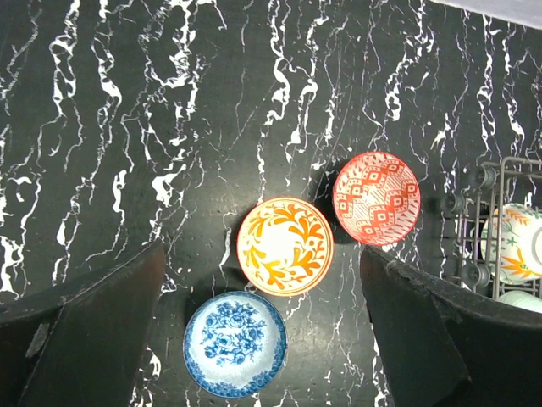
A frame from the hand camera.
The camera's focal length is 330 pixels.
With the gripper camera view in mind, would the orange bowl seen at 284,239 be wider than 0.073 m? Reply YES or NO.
YES.
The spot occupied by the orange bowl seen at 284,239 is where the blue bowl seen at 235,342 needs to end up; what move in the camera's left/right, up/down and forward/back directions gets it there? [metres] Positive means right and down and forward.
[+0.062, -0.128, +0.016]
